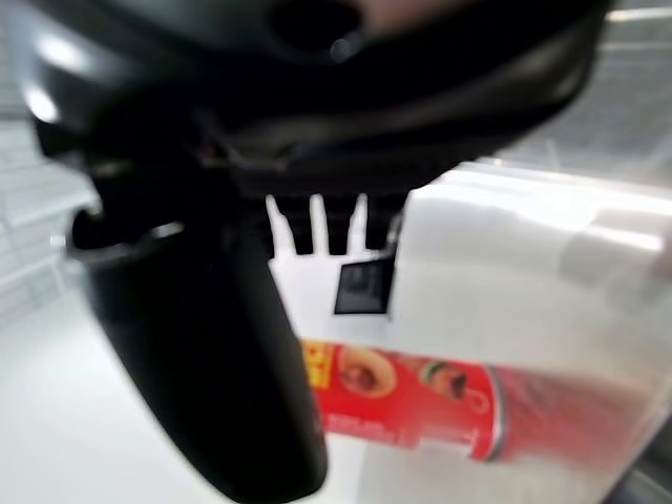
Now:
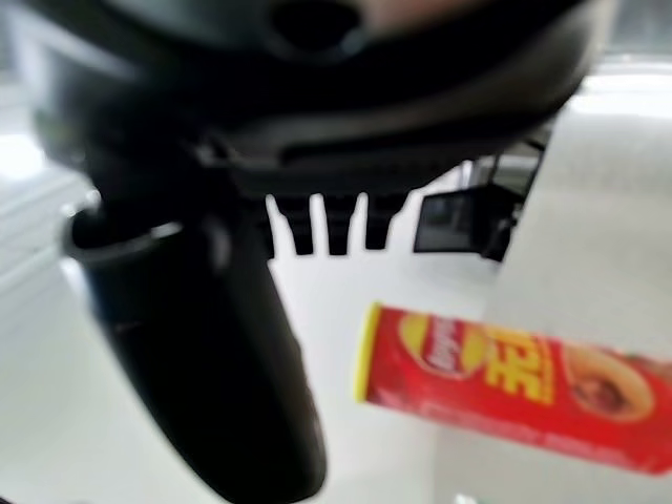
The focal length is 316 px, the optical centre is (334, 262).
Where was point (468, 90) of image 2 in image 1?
on the gripper
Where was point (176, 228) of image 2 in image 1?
on the gripper
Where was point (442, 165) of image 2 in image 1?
on the gripper
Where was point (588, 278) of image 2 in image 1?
[444, 321]
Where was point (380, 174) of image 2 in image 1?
on the gripper
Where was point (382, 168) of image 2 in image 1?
on the gripper
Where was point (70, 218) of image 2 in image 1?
on the gripper
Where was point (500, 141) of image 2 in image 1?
on the gripper
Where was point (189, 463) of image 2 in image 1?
on the gripper
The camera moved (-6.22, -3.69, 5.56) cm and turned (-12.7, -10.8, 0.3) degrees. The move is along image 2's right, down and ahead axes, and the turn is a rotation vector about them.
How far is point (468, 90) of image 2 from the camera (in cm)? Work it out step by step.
Same point in image 1: it moves with the camera, so can't triangulate
Depth by eye ≈ 5.5 cm
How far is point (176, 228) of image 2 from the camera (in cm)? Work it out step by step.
Same point in image 1: it moves with the camera, so can't triangulate
Depth by eye ≈ 5.5 cm
